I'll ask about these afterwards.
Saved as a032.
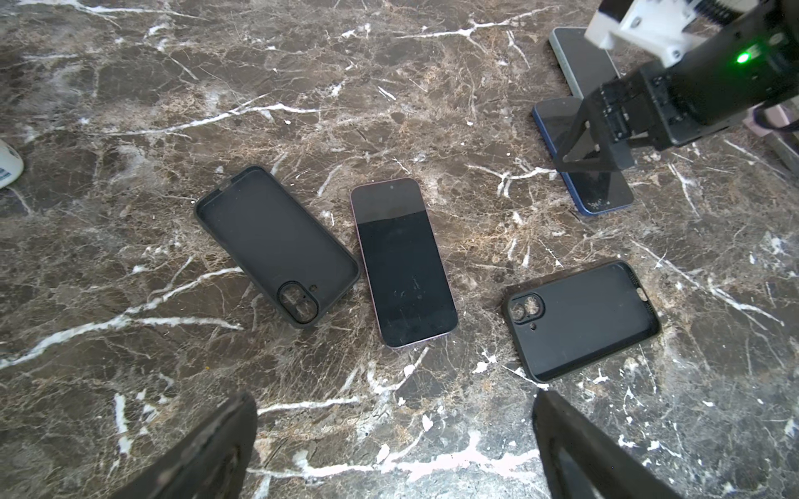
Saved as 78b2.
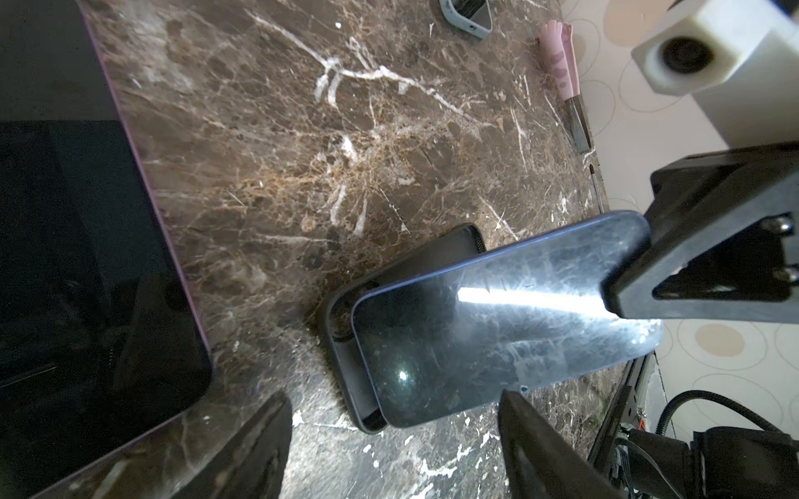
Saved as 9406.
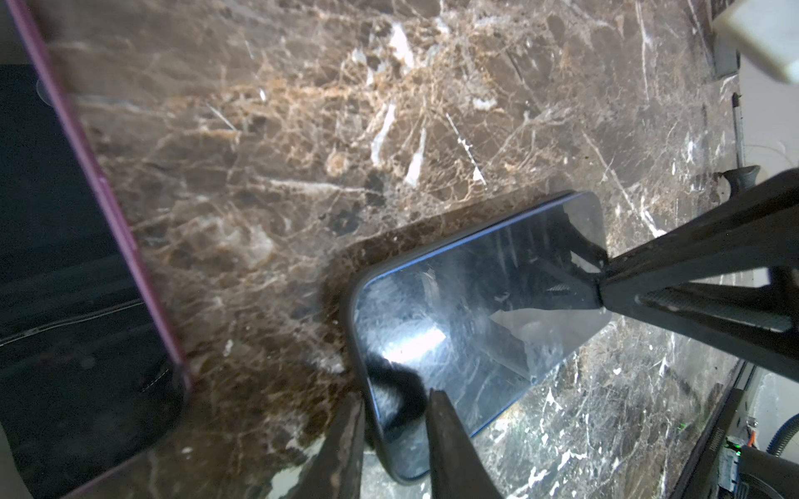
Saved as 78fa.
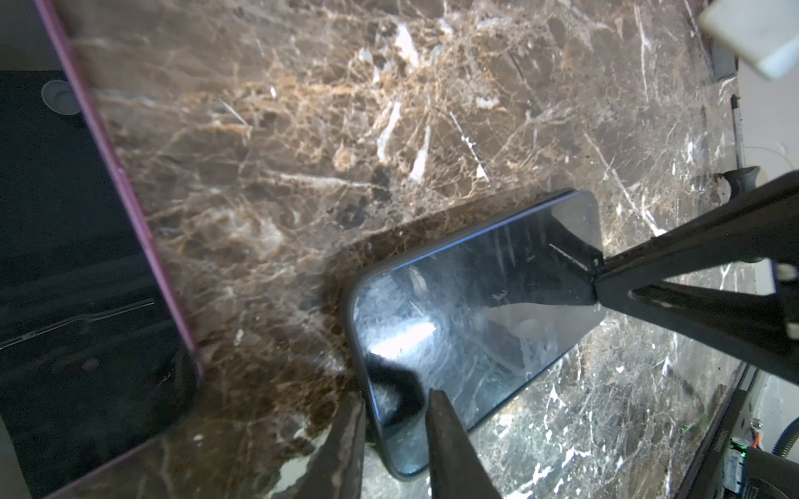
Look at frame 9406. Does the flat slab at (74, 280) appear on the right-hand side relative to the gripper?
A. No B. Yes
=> A
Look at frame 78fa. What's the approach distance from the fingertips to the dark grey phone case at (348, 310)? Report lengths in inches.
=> 0.3 inches
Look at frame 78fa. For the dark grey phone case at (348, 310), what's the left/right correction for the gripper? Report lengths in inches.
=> left 0.5 inches
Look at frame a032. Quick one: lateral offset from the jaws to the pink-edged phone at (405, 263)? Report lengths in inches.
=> right 0.4 inches
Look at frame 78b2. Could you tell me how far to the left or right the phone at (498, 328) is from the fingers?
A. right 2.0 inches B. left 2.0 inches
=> A
